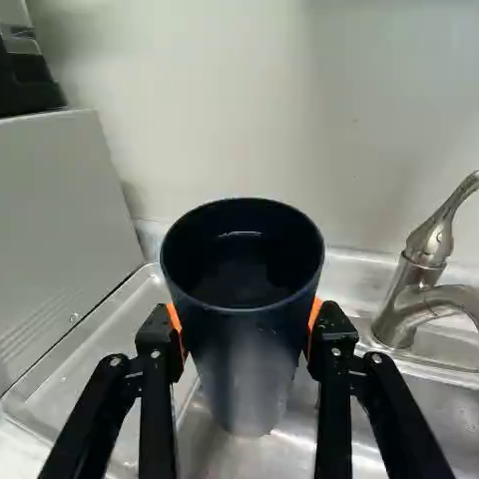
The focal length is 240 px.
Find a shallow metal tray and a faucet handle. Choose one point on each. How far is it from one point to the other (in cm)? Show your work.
Shallow metal tray: at (40, 403), depth ≈ 30.6 cm
Faucet handle: at (430, 241), depth ≈ 27.2 cm
Offset in the image plane ≈ 52.5 cm
Depth offset = 30.6 - 27.2 = 3.4 cm
Total distance = √(offset in the image plane² + depth offset²) = √(52.5² + 3.4²) = 52.6 cm
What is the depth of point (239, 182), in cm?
42.7
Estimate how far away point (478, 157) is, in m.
0.31
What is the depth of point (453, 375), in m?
0.32
